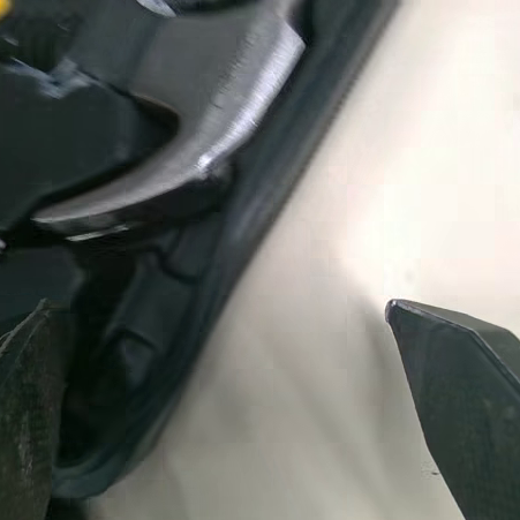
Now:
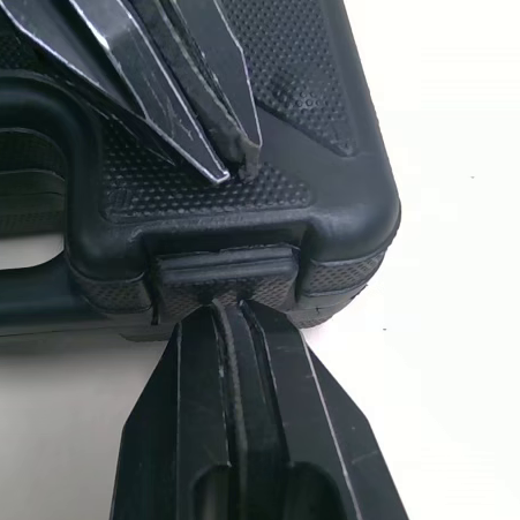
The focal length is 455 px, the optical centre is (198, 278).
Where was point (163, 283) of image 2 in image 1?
moved
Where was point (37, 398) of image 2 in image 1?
out of view
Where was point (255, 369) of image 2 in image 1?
on the gripper
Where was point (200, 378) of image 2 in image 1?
on the gripper
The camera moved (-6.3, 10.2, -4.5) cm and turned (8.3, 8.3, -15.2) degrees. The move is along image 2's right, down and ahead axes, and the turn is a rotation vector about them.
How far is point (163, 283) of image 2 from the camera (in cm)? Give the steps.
Match in image 1: it moved, so can't triangulate
Estimated depth ≈ 8.4 cm
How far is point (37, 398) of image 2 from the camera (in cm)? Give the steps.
Match in image 1: out of view, so can't triangulate
Estimated depth ≈ 11.6 cm
